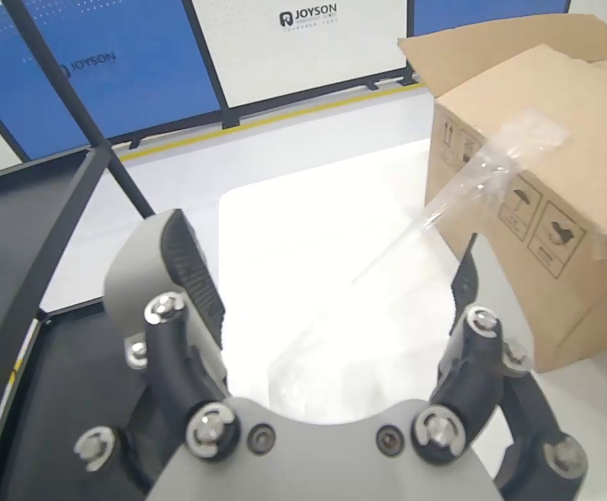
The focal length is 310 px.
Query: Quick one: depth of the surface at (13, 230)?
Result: 0.381 m
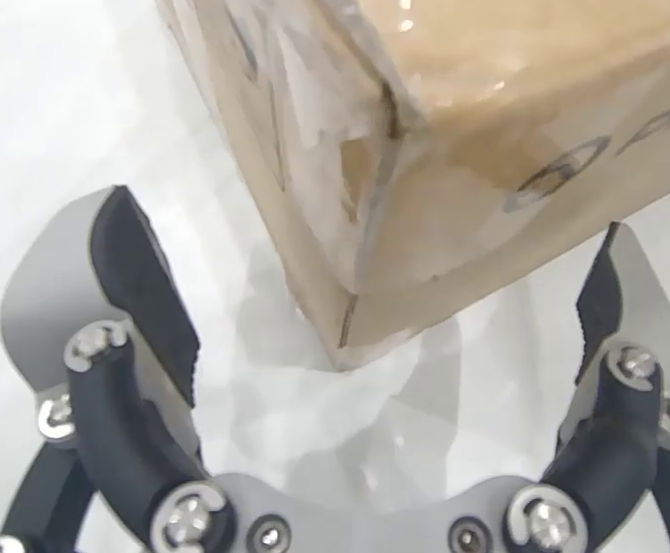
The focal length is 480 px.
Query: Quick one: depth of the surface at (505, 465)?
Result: 0.186 m
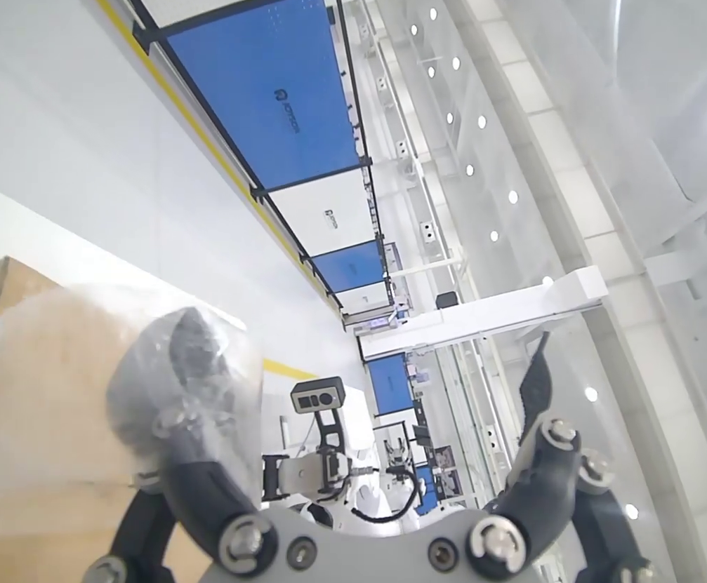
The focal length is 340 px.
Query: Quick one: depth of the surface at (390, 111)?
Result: 7.286 m
